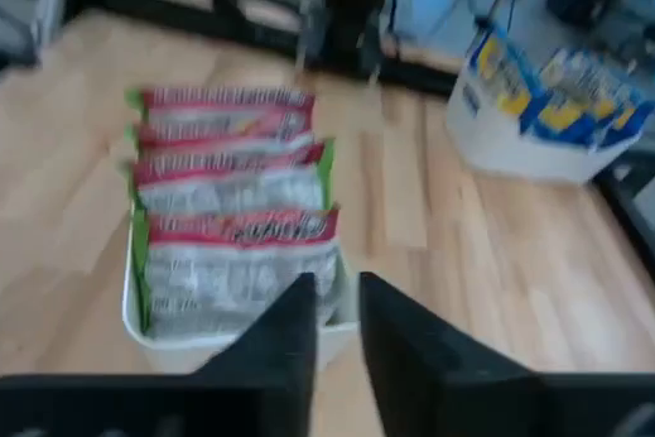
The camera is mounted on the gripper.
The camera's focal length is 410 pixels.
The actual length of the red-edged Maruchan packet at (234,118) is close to 119 millimetres.
